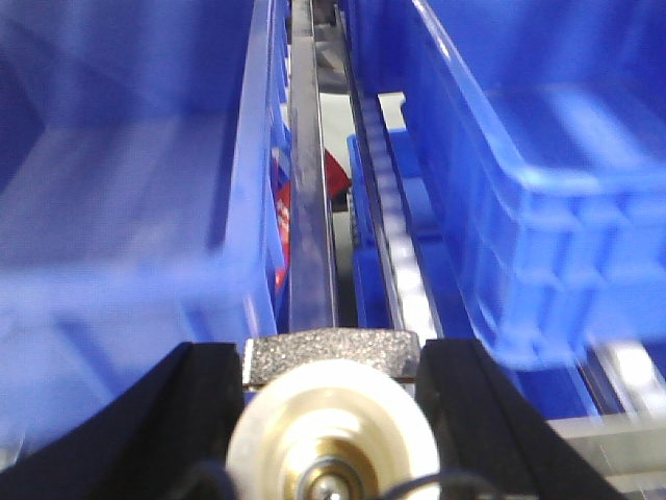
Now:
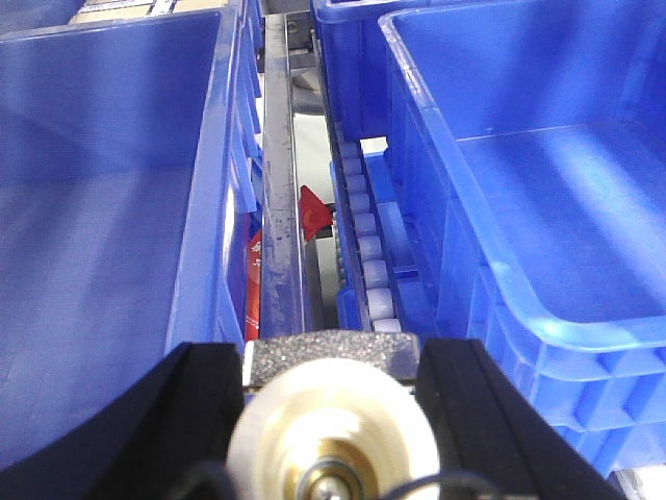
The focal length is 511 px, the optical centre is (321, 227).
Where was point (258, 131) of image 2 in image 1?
[287, 86]
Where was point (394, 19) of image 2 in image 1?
out of view
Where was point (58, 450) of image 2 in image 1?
on the gripper
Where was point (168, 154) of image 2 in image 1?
[202, 99]
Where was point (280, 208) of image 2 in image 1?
[305, 139]
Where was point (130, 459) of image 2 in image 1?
on the gripper
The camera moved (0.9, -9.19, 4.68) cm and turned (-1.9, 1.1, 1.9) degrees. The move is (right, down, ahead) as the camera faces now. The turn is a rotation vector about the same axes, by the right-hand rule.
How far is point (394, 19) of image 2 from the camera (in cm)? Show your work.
Match in image 1: out of view, so can't triangulate
Estimated depth ~ 51.3 cm
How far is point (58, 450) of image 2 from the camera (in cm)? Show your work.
Match in image 1: it moves with the camera, so can't triangulate
Estimated depth ~ 7.3 cm
